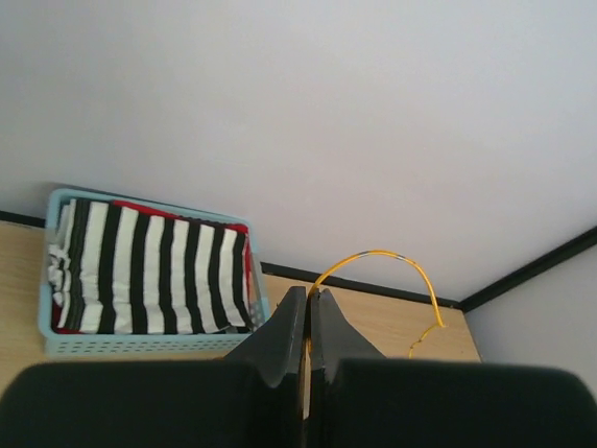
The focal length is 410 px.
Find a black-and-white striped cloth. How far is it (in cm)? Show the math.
Location: (132, 272)
Endpoints: (49, 266), (243, 266)
Span in the image = 243 - 49 = 194 px
True span ~ 26.9 cm
Depth = focal length * true span / span in the image = 410 * 26.9 / 194 = 56.9 cm
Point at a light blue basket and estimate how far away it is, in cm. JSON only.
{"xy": [60, 345], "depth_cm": 46.4}
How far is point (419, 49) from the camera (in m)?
0.470
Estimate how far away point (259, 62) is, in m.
0.452
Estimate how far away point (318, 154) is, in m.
0.587
